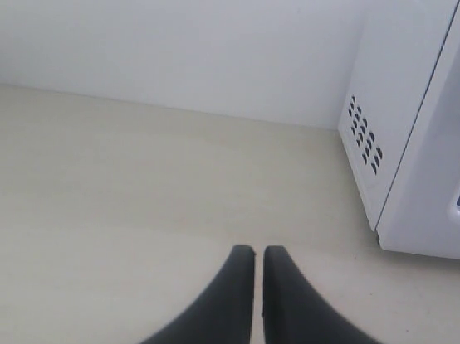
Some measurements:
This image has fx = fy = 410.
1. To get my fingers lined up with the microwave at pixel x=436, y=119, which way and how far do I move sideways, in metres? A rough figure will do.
0.13 m to the right
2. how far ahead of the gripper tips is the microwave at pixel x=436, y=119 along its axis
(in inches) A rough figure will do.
9 in
